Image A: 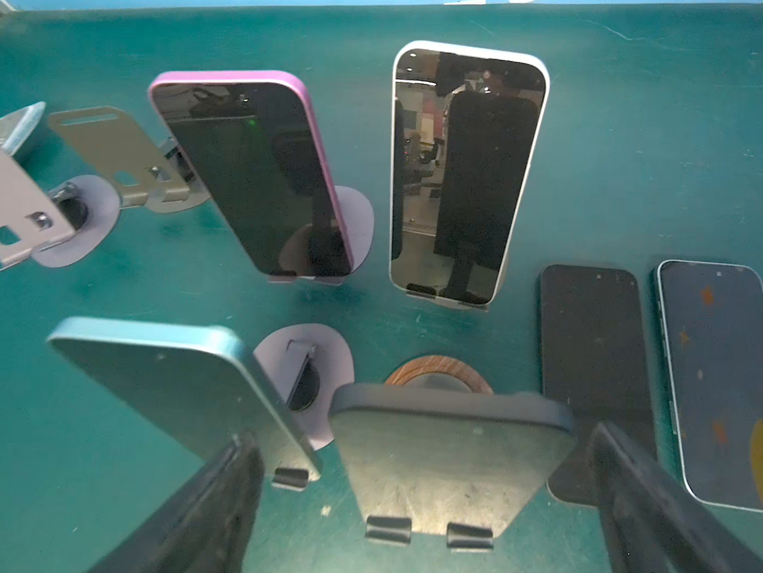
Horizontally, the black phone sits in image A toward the right.
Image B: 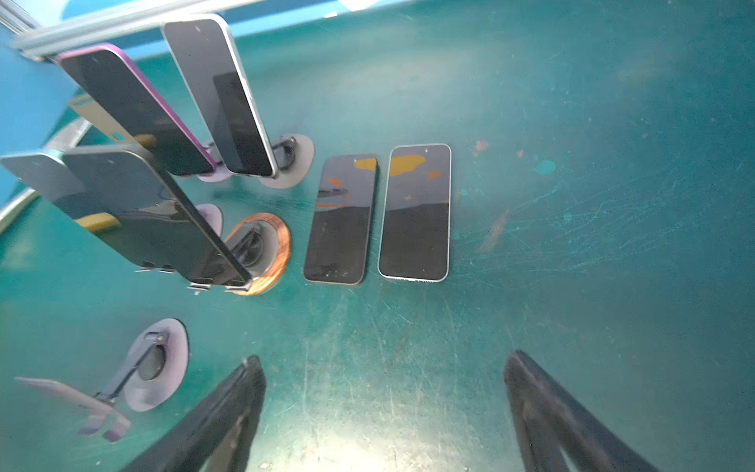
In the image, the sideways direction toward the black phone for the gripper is left.
